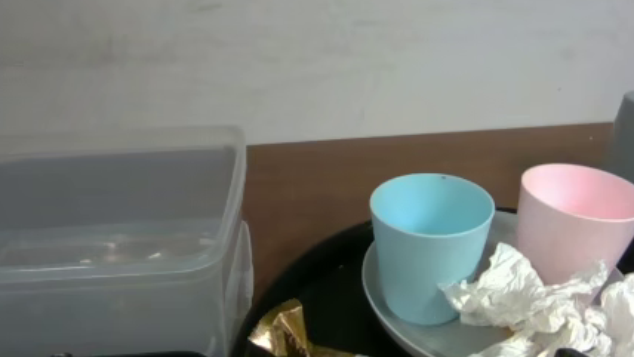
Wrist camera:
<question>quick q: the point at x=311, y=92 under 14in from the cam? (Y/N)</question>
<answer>N</answer>
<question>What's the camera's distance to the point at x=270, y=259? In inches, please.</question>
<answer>16.1</answer>
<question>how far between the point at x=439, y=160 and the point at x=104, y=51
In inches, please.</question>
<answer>16.0</answer>
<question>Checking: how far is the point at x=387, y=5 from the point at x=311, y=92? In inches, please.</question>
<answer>5.2</answer>
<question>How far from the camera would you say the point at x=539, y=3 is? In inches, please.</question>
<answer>23.1</answer>
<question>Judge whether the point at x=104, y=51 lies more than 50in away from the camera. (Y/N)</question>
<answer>N</answer>
